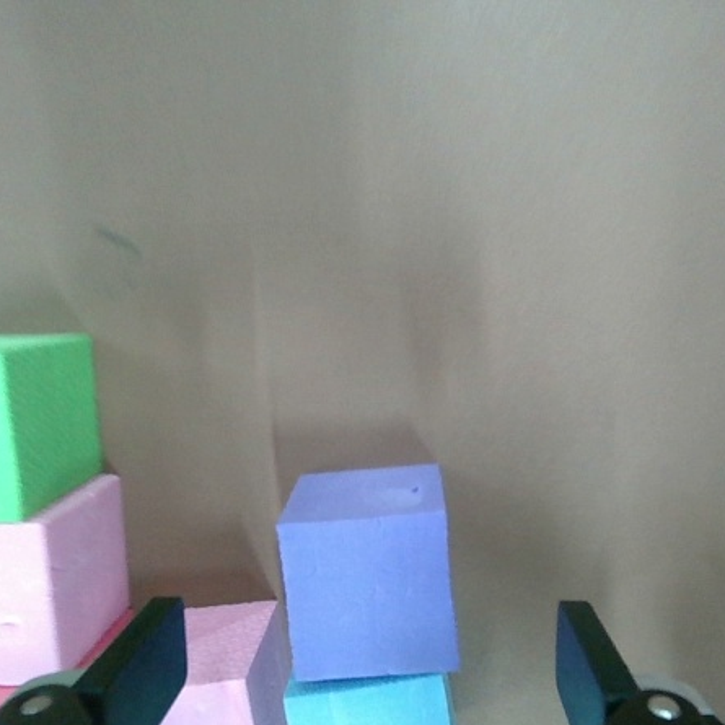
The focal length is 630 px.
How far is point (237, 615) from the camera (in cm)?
26.7
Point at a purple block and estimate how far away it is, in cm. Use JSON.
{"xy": [364, 533], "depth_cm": 20.7}
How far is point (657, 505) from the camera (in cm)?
27.5
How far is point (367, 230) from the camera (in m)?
0.255
